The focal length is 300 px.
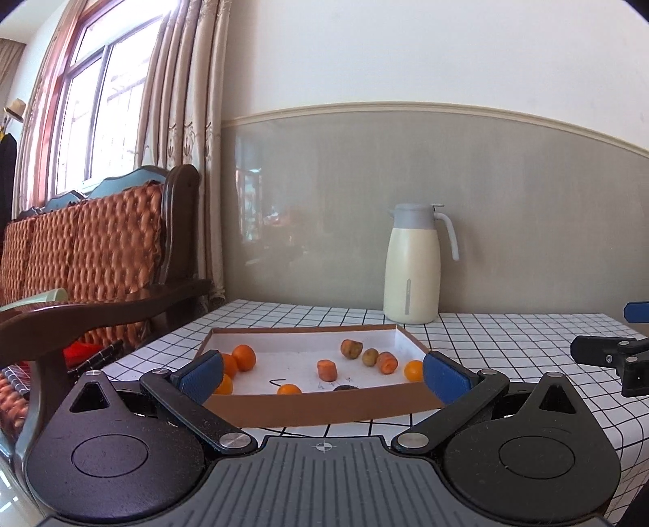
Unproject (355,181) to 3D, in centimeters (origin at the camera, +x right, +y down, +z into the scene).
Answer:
(8.4, -26.4, 78.8)

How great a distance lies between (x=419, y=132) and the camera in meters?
0.72

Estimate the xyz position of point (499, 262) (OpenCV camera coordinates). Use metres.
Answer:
(0.476, -0.046, 0.728)

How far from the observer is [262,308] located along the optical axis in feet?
2.60

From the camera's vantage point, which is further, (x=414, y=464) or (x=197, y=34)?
(x=197, y=34)

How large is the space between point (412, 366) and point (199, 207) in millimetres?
735

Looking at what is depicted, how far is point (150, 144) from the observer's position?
812mm

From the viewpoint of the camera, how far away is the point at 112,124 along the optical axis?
1.11 m

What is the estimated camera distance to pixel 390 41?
2.293 ft

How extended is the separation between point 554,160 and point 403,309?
2.088ft

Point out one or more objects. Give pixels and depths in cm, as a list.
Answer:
- cream thermos jug (411, 275): 65.0 cm
- shallow cardboard tray (324, 407): 31.8 cm

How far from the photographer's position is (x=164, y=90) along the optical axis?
2.502ft

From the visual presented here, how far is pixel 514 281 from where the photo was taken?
724 millimetres

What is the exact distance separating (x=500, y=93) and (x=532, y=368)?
0.76 meters

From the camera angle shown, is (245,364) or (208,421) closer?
(208,421)

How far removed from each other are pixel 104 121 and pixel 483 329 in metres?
1.85

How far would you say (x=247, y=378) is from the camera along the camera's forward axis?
41.8 centimetres

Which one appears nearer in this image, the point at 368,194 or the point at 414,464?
the point at 414,464
